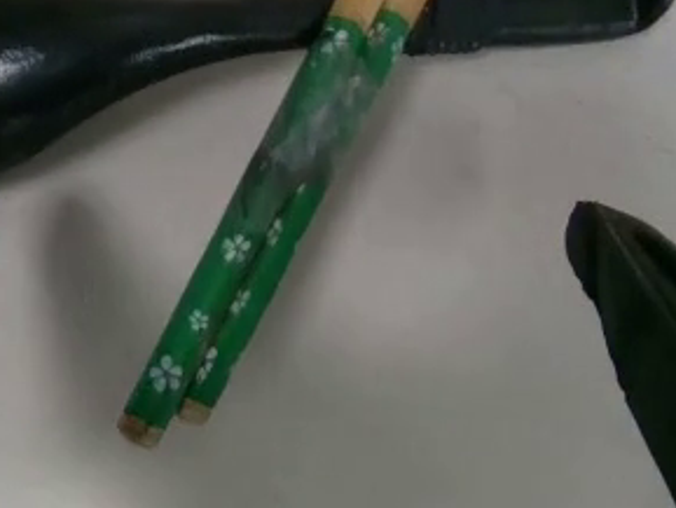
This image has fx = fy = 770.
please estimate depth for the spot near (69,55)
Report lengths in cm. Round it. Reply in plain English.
The spot near (69,55) is at a depth of 13 centimetres.
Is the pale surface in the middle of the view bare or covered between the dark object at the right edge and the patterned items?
Bare
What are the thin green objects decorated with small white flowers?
A pair of chopsticks
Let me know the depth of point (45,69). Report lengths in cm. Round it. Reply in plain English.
The distance from the camera to point (45,69) comes out to 13 centimetres.
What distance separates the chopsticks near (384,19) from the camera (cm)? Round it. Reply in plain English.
The camera is separated from the chopsticks near (384,19) by 14 centimetres.
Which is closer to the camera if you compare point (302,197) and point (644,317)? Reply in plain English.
Comparing point (302,197) and point (644,317), the smaller distance from the camera belongs to point (644,317).
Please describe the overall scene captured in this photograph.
Two green sticks with a white flower pattern and tan ends lie diagonally, side by side, on a pale, smooth surface. A glossy black object extends across the top of the view, and a dark, tapered form enters from the right edge. Soft shadows fall across the pale surface.
